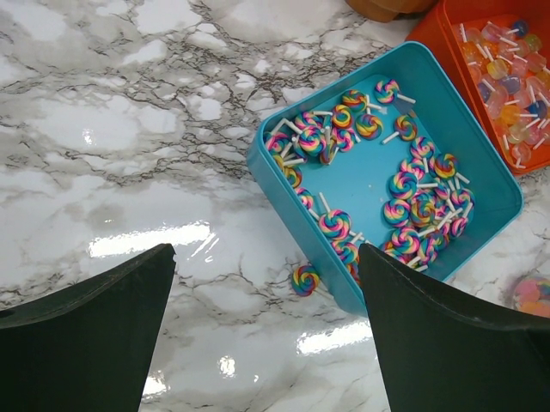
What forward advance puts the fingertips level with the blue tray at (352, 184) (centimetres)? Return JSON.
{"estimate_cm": 14.2}
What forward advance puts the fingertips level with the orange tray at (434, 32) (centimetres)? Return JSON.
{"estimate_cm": 25.5}
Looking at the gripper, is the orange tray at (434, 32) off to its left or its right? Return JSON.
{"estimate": "right"}
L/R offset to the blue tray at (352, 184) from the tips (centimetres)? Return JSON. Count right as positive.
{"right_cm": 7.8}
